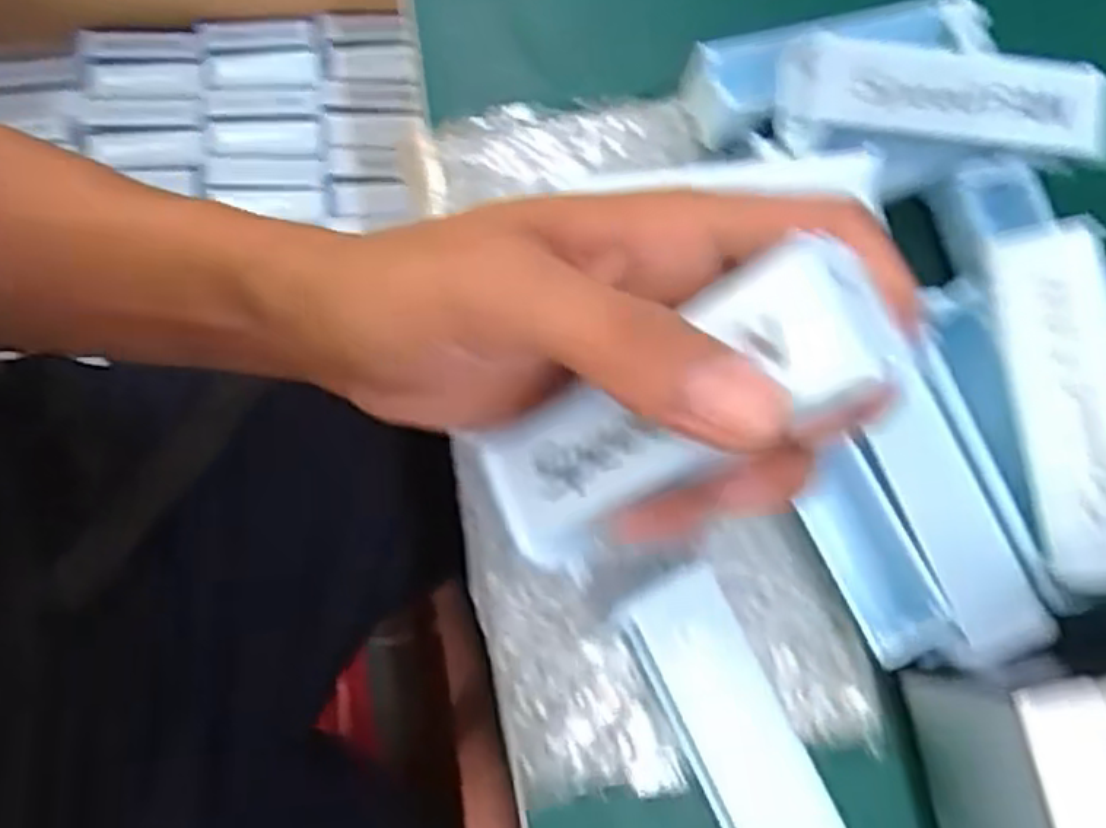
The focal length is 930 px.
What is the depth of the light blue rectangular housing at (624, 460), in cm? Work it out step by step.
Endpoints: (498, 512), (877, 293)
Physical size ≈ 10.0 cm
Size in pixels = √((877 - 498)² + (512 - 293)²) = 438 px
Depth = focal length · physical size / size in pixels = 930 · 10.0 / 438 = 21.2 cm
